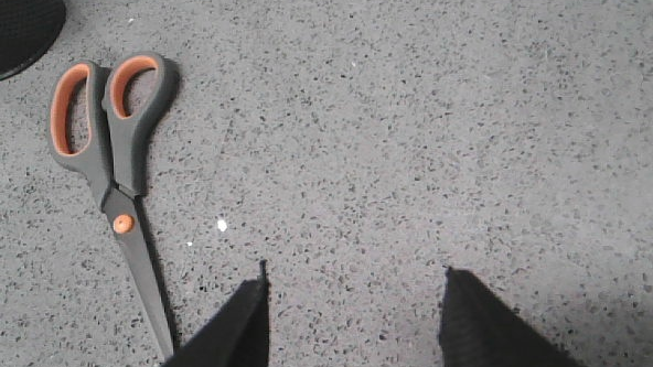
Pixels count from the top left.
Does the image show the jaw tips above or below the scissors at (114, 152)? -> In the image, the jaw tips are below the scissors at (114, 152).
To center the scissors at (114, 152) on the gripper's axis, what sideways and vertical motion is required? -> It's 12.9 centimeters left and 2.5 centimeters down in the gripper's frame.
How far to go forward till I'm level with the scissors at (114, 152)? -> 18.2 centimeters ahead.
